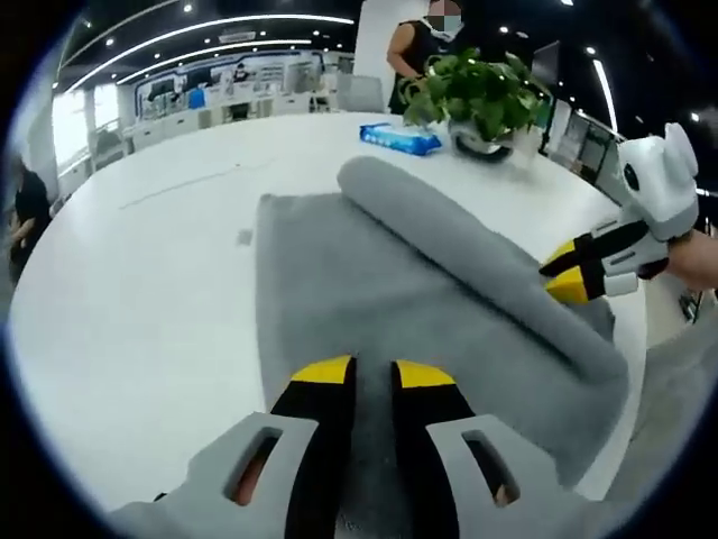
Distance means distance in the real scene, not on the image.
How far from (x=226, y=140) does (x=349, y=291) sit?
58.3 centimetres

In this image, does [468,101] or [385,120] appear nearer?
[468,101]

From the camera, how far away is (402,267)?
0.579 ft

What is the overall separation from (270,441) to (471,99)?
23.10 inches

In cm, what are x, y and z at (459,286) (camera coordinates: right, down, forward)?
(6.8, 1.9, 16.9)

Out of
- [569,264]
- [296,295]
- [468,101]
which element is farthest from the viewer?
[468,101]

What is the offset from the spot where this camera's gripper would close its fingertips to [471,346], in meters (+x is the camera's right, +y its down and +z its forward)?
(0.065, 0.002, 0.005)

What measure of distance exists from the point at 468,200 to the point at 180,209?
0.386 meters

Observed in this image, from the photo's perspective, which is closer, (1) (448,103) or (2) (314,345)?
(2) (314,345)

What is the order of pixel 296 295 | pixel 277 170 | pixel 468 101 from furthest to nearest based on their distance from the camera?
1. pixel 468 101
2. pixel 277 170
3. pixel 296 295

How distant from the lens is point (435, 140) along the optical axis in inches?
18.61

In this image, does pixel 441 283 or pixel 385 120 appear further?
pixel 385 120

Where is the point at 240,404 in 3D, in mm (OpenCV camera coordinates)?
(-67, 75, 94)

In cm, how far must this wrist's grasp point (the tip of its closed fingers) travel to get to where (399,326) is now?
2.7

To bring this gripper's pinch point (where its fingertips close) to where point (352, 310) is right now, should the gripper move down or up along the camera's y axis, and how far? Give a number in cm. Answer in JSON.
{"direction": "up", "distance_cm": 2.1}

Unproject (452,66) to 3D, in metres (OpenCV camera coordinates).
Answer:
(0.196, -0.451, 0.392)

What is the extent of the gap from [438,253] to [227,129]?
2.605 feet

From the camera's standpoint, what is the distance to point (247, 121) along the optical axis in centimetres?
69.4

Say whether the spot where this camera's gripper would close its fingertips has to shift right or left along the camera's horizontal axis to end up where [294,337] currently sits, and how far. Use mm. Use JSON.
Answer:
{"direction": "left", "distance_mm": 38}

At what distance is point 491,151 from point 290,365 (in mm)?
594

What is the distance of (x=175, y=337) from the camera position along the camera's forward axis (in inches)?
4.42

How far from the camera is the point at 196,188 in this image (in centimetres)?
26.9

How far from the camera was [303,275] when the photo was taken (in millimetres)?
158

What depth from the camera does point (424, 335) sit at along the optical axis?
0.134 meters

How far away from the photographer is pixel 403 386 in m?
0.084

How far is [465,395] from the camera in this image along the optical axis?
0.104 metres

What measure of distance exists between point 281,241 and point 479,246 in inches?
6.12
